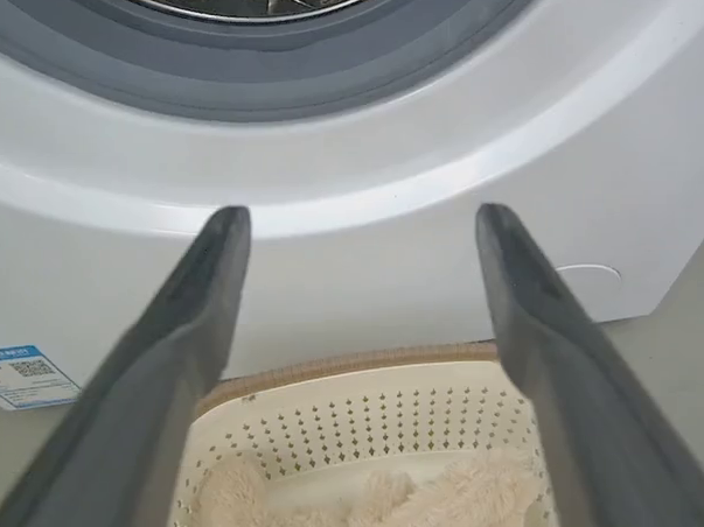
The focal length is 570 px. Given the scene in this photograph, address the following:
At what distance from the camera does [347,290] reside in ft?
1.434

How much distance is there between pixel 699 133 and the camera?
33.9 centimetres

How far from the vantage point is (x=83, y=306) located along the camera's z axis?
0.413m

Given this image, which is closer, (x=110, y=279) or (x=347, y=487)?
(x=110, y=279)

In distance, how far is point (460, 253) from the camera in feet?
1.356

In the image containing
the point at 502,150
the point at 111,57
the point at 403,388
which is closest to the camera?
the point at 111,57

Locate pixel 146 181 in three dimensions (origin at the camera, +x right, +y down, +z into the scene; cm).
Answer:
(-12.5, -5.0, 34.8)

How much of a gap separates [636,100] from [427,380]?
0.778 feet

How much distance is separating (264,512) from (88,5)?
342mm

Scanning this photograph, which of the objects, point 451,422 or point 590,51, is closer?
point 590,51

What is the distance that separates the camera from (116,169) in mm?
339

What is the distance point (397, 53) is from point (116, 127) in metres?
0.160

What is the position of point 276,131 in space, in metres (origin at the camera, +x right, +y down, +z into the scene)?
(-0.045, -0.077, 0.328)

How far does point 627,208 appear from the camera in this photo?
0.396 meters

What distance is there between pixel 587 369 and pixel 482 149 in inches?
11.74

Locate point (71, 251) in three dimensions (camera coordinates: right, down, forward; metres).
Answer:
(-0.174, -0.008, 0.362)

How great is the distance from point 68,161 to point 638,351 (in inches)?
20.34

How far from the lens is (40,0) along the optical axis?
0.273 m

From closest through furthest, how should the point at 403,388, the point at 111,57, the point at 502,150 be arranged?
the point at 111,57 → the point at 502,150 → the point at 403,388

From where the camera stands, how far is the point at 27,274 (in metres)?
0.377

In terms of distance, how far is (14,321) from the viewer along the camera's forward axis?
421mm

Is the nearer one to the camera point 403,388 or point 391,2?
point 391,2

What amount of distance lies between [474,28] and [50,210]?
25.9 centimetres
